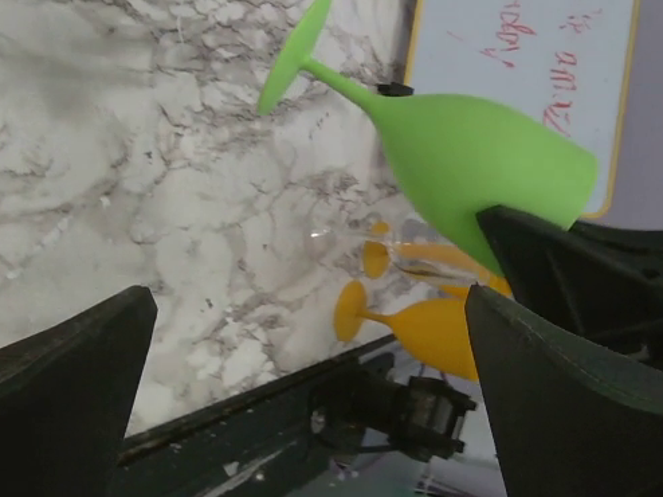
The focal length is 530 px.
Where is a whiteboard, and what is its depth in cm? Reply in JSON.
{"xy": [526, 14], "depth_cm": 64.8}
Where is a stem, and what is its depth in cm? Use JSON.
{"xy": [350, 89], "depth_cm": 28.8}
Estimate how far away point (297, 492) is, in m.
0.593
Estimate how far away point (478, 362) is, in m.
0.140
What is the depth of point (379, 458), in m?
0.767
